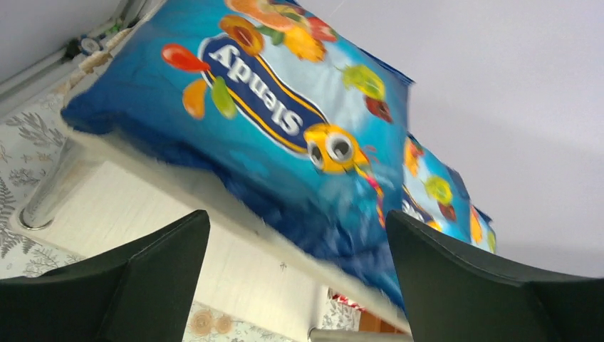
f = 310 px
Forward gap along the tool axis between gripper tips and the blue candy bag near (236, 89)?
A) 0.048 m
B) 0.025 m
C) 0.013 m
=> A
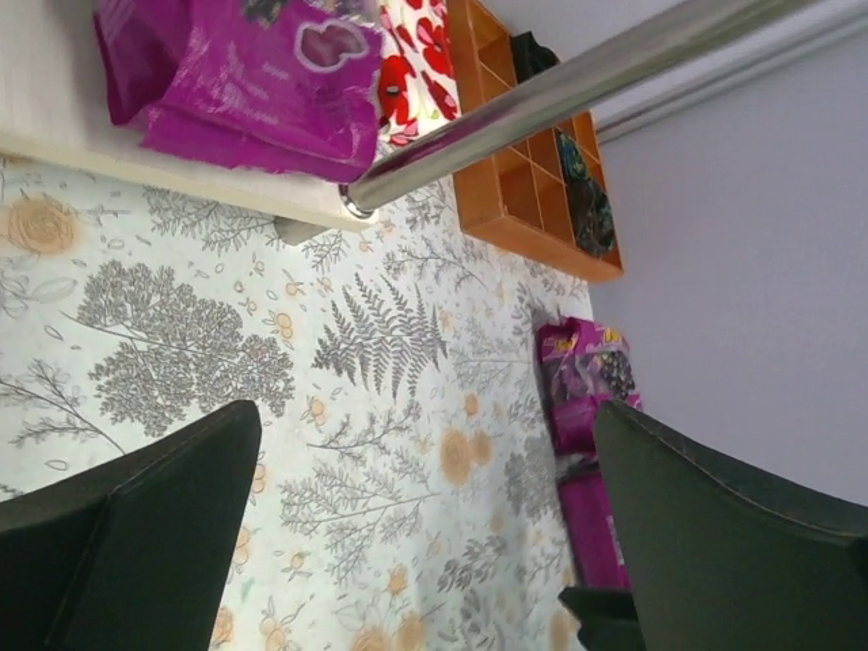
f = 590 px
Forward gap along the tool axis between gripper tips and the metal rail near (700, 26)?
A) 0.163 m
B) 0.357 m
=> A
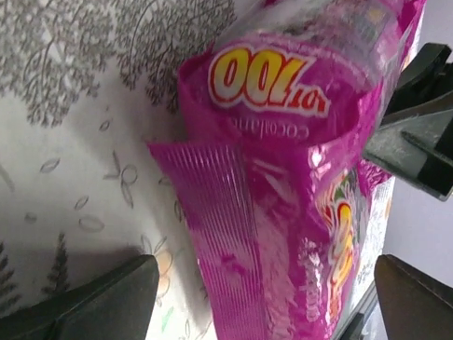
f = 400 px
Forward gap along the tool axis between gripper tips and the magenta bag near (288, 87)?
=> 0.021 m
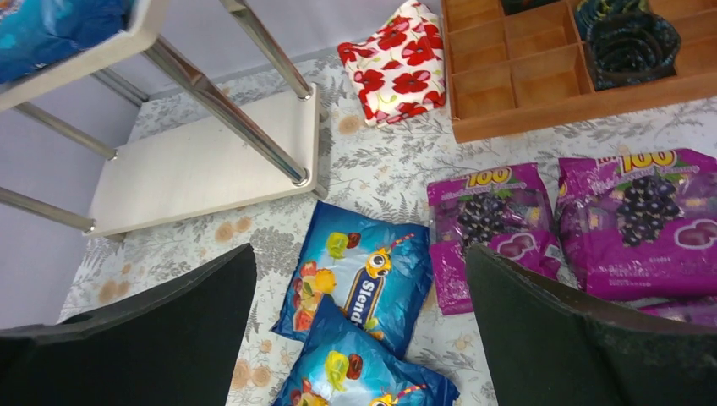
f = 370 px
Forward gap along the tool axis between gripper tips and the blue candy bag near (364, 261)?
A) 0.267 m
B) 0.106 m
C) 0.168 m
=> C
